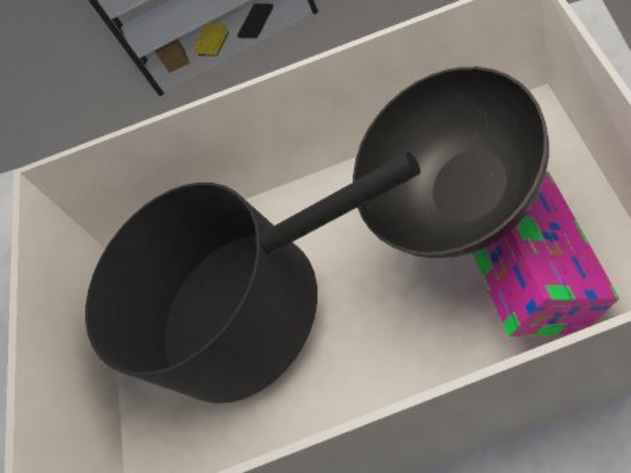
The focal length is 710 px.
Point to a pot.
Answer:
[204, 279]

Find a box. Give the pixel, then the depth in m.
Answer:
[546, 272], 0.620 m

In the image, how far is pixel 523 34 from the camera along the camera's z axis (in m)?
0.78

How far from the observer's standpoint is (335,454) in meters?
0.56

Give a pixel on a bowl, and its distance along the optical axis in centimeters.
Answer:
(460, 161), 70.0 centimeters

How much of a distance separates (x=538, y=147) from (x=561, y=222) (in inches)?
3.63

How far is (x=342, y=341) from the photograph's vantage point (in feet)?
2.49

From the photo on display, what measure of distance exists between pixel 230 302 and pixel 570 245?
1.225ft

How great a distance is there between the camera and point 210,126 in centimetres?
79.8

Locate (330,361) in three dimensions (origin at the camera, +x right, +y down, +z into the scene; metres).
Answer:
(0.017, 0.131, 0.752)

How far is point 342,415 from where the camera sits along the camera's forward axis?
71.7cm

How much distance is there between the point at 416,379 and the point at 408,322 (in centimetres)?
6.4

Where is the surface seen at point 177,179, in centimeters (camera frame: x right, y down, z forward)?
(-15.7, -6.7, 85.3)

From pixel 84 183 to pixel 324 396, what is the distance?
1.168 ft

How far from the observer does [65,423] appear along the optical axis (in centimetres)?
70.1

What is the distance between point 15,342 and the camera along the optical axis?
2.221ft

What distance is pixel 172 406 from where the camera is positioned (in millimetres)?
786
